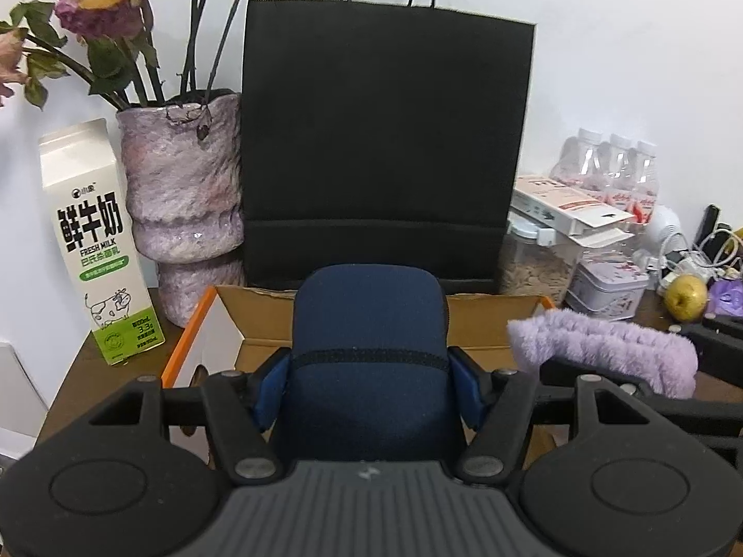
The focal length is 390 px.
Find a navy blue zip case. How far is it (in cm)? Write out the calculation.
Pixel: (370, 324)
Opposite edges: (289, 364), (449, 362)
Size in the image = √((449 − 289)² + (364 − 362)²) = 160 px
Actual size ≈ 5.6 cm
Distance = focal length × actual size / size in the image = 390 × 5.6 / 160 = 13.7 cm
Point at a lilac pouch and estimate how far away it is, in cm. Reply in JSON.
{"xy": [605, 349], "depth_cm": 12.9}
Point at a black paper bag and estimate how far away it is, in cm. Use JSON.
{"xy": [388, 142], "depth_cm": 32.1}
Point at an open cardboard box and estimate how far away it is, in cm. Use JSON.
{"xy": [248, 328], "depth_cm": 36.5}
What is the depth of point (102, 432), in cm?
6.1
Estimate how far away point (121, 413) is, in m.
0.077
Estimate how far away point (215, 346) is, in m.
0.315
